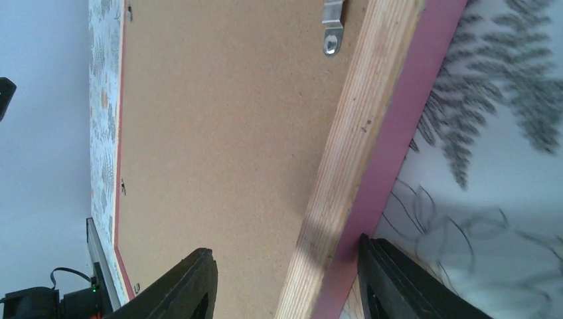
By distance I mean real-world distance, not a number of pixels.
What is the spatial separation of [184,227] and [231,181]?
9.0 centimetres

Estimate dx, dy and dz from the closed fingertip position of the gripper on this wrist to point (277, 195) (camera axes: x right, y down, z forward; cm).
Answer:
(-0.4, -1.8, 3.9)

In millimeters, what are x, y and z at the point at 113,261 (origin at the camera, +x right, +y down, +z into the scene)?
(-308, 181, 515)

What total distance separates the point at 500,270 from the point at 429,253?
0.057ft

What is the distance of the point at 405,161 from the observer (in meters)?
0.09

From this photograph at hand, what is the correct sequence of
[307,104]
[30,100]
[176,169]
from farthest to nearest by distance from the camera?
[30,100] → [176,169] → [307,104]

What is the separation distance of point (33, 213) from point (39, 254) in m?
0.12

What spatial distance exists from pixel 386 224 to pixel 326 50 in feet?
0.22

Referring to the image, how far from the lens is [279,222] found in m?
0.14

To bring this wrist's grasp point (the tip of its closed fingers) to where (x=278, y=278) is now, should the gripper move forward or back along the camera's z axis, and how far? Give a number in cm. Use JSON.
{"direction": "forward", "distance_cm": 4.2}

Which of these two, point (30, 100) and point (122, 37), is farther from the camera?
point (30, 100)

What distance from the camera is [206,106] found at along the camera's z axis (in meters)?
0.19

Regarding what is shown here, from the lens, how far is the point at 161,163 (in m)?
0.27

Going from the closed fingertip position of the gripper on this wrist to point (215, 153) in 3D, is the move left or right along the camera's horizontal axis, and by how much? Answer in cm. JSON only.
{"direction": "left", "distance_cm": 4.5}

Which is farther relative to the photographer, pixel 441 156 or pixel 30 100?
pixel 30 100

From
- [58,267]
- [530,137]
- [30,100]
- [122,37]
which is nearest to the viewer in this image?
[530,137]

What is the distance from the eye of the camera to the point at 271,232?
0.458ft

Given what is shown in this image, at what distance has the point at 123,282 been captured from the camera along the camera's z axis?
0.43 meters

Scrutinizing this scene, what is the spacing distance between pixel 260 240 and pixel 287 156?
0.05 metres

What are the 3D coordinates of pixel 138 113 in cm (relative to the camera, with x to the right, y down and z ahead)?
(-16.3, -5.4, 32.0)

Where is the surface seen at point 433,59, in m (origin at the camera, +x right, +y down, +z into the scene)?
(0.042, -0.028, 0.078)

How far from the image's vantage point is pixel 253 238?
152mm

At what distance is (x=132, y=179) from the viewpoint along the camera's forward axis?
1.177 feet

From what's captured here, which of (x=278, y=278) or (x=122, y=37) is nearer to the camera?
(x=278, y=278)

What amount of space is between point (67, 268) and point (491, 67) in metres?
1.06

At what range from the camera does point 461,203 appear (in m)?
0.08

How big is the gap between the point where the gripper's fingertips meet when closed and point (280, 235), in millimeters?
40
